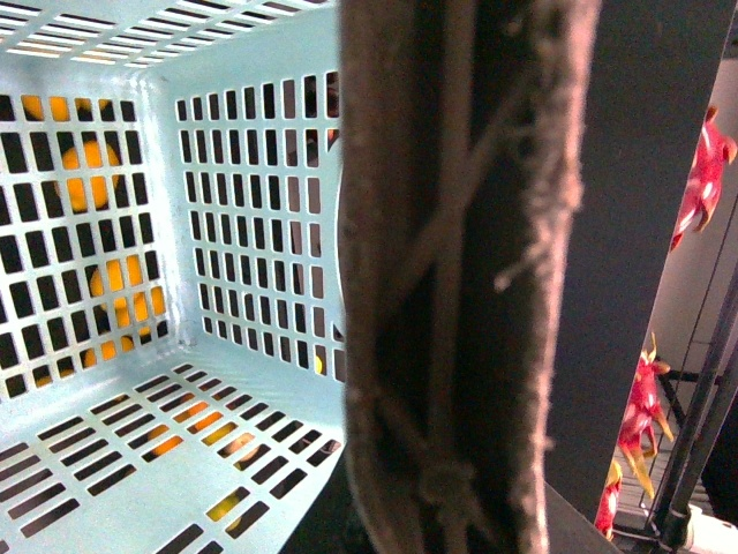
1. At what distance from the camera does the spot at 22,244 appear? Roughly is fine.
Estimated at 11 inches.
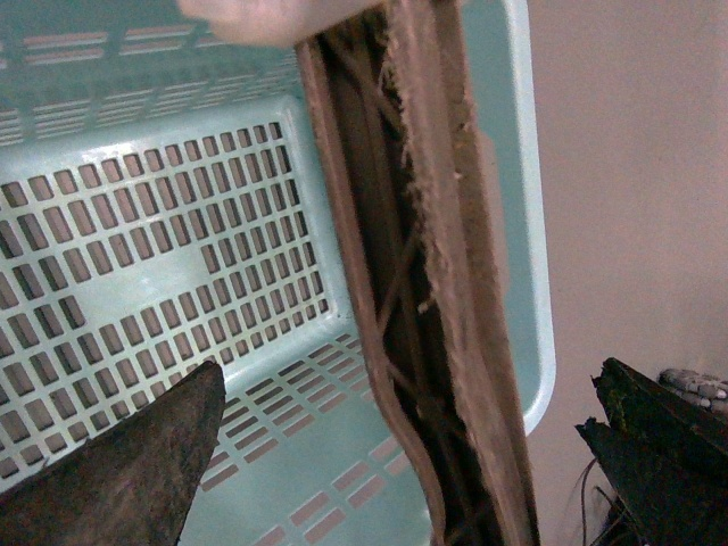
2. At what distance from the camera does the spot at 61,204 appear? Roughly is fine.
Estimated at 11 inches.
